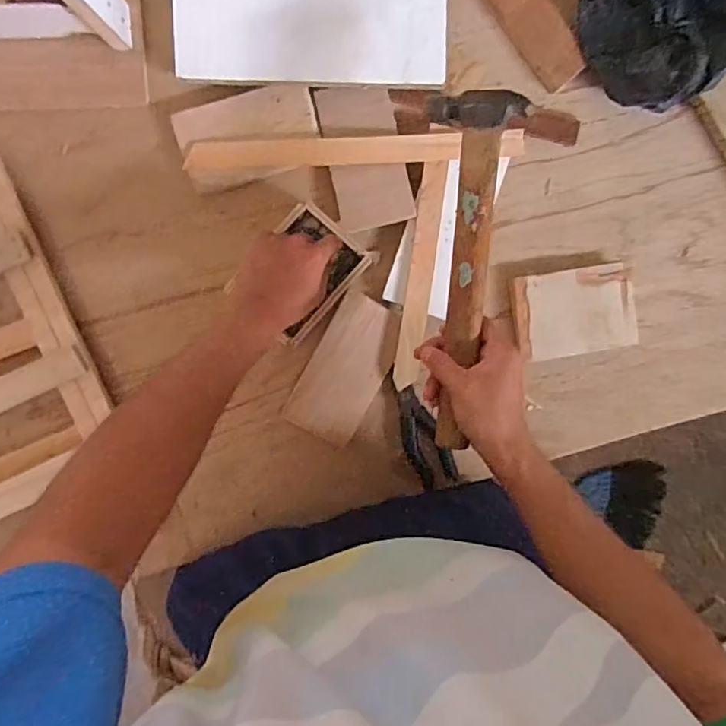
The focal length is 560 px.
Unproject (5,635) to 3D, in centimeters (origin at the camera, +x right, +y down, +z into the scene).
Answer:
(-17.4, 13.2, 29.2)

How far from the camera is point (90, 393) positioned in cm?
61.9

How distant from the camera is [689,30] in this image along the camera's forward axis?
55.0cm

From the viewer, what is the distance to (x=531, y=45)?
1.959ft

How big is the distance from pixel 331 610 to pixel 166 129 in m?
0.51

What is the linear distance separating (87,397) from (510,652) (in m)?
0.50

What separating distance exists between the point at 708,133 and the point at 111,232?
2.210ft

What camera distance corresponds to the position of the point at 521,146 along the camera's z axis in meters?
0.60

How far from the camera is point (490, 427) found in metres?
0.47

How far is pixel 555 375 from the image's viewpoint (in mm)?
667

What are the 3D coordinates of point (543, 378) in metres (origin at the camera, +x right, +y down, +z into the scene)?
(0.215, 0.016, 0.665)

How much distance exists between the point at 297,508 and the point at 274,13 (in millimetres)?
539

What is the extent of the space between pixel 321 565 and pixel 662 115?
0.59 meters

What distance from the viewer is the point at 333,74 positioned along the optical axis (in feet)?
1.92

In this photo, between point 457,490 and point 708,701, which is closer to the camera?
point 708,701

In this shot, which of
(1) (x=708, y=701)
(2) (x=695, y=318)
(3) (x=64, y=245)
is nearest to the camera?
(1) (x=708, y=701)

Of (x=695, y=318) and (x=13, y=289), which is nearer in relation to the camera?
(x=13, y=289)

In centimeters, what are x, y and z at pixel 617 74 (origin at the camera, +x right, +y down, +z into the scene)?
(28.0, -31.7, 59.0)

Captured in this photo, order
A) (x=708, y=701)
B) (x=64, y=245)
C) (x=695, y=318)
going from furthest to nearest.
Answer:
(x=695, y=318) → (x=64, y=245) → (x=708, y=701)

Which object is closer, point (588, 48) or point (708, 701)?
point (708, 701)

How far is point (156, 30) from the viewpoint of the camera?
0.58 metres

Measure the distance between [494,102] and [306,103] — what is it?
0.23 meters

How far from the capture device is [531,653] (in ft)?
1.01
